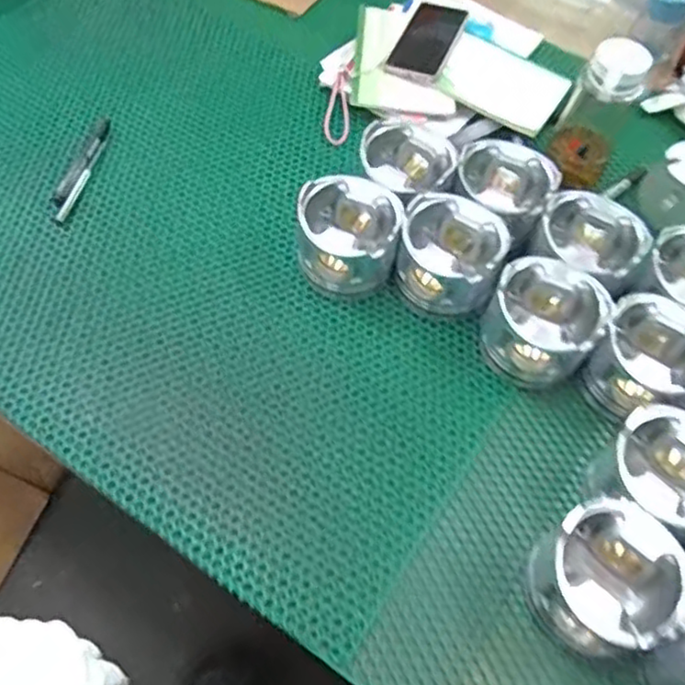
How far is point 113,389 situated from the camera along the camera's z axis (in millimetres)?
695

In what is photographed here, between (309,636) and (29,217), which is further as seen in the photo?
(29,217)

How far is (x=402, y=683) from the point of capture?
22.44 inches

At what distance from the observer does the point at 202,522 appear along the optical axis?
0.63 metres

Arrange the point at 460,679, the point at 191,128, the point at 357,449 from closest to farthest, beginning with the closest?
the point at 460,679
the point at 357,449
the point at 191,128

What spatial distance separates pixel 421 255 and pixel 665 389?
0.883 ft

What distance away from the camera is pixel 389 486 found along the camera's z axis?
654 mm

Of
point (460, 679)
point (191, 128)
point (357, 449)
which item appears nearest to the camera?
point (460, 679)

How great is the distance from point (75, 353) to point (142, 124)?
14.00 inches

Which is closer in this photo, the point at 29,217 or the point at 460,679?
the point at 460,679

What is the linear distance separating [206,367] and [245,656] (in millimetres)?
620

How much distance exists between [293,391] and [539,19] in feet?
2.50

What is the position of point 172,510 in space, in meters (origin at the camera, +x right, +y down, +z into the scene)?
(-0.160, 0.158, 0.631)

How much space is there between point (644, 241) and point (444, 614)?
0.42m

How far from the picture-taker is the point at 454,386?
717 millimetres

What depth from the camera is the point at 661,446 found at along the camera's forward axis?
0.63 metres

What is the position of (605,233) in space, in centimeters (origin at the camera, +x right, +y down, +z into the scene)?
(29.7, -12.3, 75.6)

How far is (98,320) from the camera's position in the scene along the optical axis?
28.79 inches

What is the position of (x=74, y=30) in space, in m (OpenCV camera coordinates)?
(-0.400, -0.466, 1.002)

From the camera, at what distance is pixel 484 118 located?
903 millimetres

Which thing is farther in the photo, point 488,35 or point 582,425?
point 488,35

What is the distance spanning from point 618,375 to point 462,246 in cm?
21.7

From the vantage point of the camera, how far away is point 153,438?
66.8 cm
